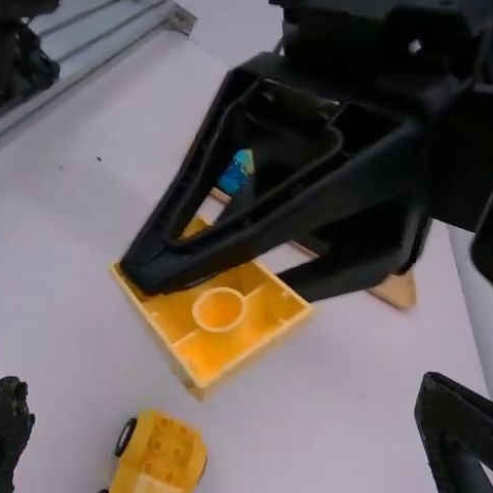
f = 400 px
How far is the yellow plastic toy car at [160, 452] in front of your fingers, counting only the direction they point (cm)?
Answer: Approx. 11.8 centimetres
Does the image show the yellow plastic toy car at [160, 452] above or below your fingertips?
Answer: Below
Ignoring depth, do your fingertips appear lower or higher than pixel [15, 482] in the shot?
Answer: Higher
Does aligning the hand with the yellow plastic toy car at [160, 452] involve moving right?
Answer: No
